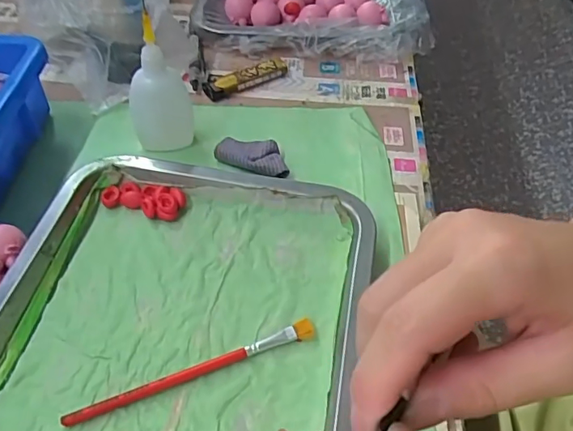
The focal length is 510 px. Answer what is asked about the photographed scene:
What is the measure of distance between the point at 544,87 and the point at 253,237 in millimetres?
1716

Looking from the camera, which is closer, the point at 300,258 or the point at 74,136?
the point at 300,258

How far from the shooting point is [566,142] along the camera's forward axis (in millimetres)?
1561

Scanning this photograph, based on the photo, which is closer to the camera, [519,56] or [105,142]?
[105,142]

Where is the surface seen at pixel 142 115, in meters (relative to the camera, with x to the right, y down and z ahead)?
(-0.107, -0.074, 0.379)

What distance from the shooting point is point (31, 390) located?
0.28 metres

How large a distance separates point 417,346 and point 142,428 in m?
0.18

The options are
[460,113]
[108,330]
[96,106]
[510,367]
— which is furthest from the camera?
[460,113]

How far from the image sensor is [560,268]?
15.4cm

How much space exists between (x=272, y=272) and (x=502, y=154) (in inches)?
53.90

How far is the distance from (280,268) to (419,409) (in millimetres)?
182

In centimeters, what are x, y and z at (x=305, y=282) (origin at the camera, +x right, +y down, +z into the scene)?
(1.2, 4.3, 32.7)

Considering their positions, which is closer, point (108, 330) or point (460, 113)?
point (108, 330)

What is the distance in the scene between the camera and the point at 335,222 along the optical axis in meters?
0.35

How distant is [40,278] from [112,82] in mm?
198

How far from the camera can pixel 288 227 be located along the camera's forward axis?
35.4 centimetres

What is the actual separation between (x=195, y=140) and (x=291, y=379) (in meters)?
0.22

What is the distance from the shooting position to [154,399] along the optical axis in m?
0.27

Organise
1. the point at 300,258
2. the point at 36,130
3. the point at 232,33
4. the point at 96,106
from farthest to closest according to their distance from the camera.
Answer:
the point at 232,33
the point at 96,106
the point at 36,130
the point at 300,258

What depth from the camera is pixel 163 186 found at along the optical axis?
0.36m

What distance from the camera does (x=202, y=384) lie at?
281 millimetres

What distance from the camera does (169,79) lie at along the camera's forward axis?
0.37 m

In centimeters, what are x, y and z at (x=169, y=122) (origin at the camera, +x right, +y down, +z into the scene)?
(-8.8, -7.0, 38.5)
